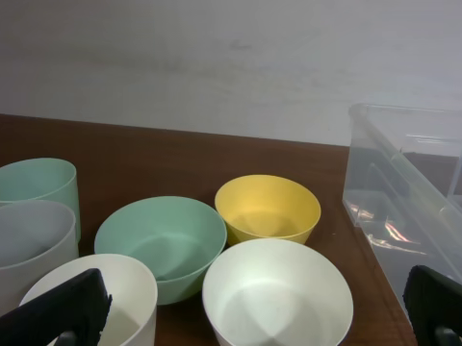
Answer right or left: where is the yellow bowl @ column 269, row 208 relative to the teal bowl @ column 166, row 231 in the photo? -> Right.
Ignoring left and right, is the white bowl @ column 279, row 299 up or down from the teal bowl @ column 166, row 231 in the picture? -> Down.
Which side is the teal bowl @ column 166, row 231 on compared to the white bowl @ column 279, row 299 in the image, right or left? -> Left.
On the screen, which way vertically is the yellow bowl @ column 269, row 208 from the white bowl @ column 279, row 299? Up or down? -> Up.
